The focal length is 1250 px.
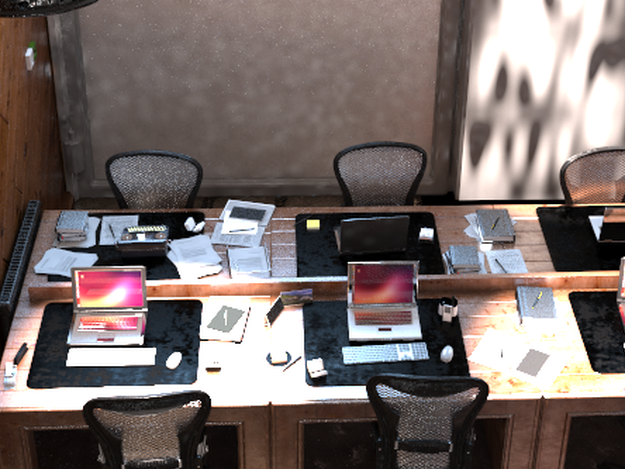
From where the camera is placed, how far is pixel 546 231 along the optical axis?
748 cm

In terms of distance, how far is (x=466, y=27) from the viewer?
323 inches

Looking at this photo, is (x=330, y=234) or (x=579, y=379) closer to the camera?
(x=579, y=379)

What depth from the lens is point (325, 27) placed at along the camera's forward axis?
27.7 feet

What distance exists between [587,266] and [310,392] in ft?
6.28

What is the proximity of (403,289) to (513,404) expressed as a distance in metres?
0.89

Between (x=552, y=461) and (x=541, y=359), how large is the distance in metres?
0.54

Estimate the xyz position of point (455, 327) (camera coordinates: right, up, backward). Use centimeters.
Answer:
(77, -50, -675)

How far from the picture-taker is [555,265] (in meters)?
7.21

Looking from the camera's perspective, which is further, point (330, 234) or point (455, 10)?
point (455, 10)

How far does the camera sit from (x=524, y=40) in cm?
816

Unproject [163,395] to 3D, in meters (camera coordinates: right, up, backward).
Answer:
(-0.68, -0.73, -5.84)

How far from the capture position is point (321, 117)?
884 centimetres

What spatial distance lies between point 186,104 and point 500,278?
2.87m

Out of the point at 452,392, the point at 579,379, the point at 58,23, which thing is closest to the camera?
the point at 452,392

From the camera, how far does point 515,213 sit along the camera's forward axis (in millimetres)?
7659

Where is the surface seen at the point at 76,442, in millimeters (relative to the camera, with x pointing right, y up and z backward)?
(-1298, -1146, -7097)

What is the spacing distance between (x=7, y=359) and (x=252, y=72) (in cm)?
294

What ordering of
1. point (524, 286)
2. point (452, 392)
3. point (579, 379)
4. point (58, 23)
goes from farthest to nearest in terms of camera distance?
1. point (58, 23)
2. point (524, 286)
3. point (579, 379)
4. point (452, 392)

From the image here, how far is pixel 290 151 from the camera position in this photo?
29.5ft

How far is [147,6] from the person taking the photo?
8.31 m

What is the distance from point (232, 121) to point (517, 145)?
2.01 metres
